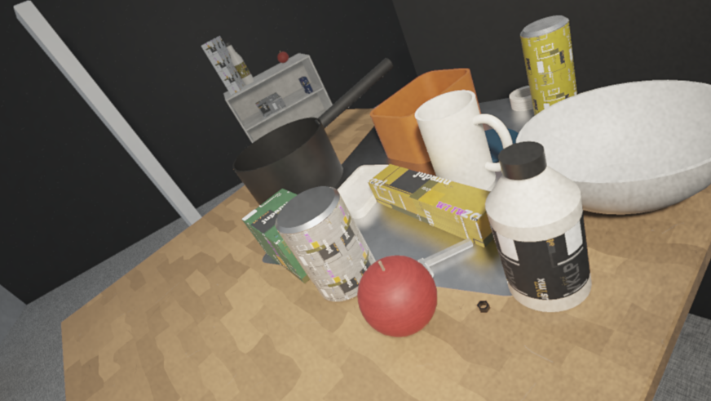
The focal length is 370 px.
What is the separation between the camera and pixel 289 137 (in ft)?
2.376

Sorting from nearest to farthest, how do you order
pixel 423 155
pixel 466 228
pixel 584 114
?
pixel 466 228, pixel 584 114, pixel 423 155

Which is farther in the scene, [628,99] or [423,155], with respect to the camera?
[423,155]

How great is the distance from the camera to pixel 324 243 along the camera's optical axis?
0.364 metres

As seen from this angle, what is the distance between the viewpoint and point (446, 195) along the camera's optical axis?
16.66 inches

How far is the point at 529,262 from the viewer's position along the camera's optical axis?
0.280 meters

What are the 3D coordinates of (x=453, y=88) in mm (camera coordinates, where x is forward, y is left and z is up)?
(565, -148, 168)

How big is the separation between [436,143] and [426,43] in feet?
2.261

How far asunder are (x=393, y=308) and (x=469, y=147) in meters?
0.219

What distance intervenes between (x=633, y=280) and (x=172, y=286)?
59.6cm

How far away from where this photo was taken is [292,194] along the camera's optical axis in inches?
20.34

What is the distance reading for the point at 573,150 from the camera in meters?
0.427

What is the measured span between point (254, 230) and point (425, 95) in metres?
0.390

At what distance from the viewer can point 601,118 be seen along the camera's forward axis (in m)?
0.420

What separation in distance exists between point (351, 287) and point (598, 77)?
0.719m

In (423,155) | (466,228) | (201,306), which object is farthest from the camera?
(423,155)

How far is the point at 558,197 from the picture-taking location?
0.843 ft

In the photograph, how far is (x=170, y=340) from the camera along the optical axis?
0.485 meters

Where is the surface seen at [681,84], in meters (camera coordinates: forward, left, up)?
(0.361, -0.313, 0.111)

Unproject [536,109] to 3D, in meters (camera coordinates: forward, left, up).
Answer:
(0.508, -0.245, 0.123)

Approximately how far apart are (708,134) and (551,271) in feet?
0.723

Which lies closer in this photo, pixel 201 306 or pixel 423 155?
pixel 201 306
